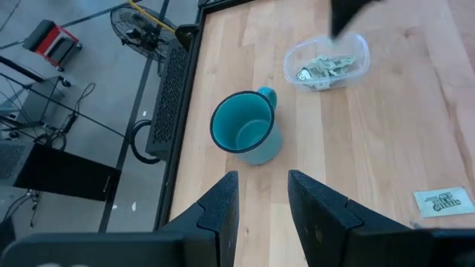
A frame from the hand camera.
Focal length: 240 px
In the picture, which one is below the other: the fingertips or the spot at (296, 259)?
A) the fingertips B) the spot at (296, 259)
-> B)
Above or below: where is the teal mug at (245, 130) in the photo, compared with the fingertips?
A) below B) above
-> B)
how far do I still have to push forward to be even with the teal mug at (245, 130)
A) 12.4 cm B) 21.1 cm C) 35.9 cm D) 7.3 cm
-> C)
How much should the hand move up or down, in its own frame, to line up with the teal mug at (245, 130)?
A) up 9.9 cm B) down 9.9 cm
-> B)
